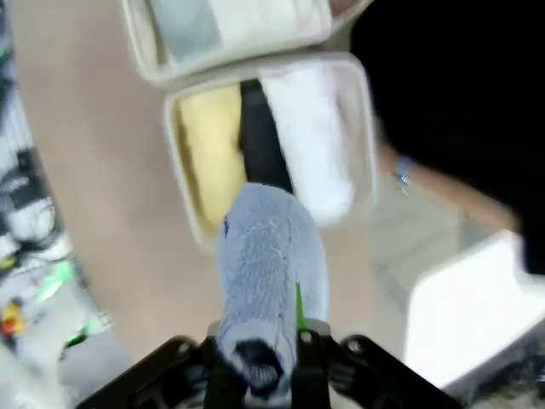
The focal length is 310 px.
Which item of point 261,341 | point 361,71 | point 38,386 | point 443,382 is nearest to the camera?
point 261,341

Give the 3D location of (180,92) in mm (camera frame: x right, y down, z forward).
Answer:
(-120, -154, 376)

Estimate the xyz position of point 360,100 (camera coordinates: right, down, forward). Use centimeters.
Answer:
(13.1, -16.2, 43.0)

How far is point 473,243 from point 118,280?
224.8 centimetres

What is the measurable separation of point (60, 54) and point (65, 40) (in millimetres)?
27

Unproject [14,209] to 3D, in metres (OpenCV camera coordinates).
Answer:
(-0.672, -0.002, 0.610)

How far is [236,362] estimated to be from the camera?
8.3 centimetres

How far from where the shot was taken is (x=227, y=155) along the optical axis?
0.45 metres

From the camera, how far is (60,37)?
0.41 meters

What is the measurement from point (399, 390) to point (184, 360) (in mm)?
69

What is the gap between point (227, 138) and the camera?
44.3 centimetres

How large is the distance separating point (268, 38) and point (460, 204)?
432 millimetres

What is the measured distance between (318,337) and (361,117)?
16.16 inches

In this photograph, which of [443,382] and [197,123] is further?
[443,382]

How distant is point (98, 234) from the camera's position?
1.779 ft

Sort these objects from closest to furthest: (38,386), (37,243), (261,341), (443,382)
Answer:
(261,341)
(38,386)
(37,243)
(443,382)

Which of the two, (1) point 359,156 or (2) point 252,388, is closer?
(2) point 252,388

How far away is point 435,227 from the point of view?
1.80 metres

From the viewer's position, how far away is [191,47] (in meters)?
0.46

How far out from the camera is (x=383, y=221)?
1.71 m

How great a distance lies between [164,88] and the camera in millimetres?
482

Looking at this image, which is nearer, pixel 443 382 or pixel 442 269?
pixel 442 269

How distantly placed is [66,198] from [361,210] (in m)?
0.54
